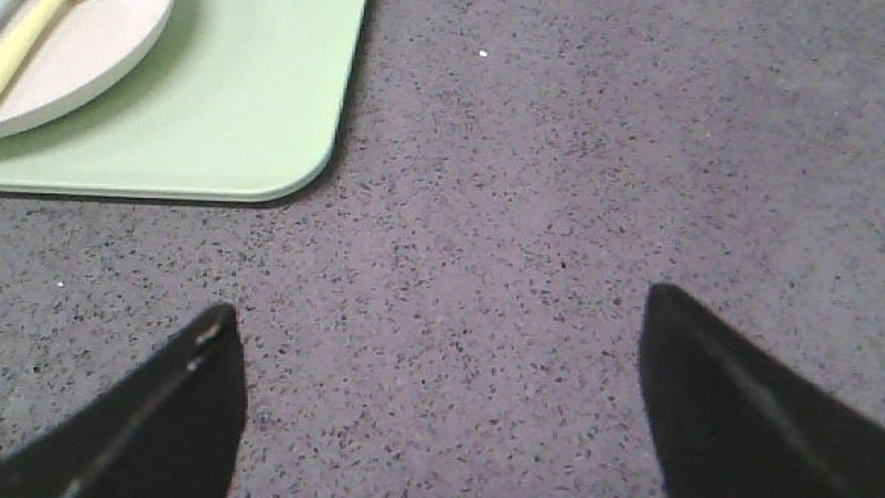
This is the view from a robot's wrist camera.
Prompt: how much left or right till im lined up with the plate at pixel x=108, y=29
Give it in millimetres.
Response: Left by 194 millimetres.

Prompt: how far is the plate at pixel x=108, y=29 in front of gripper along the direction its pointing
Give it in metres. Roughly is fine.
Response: 0.33 metres.

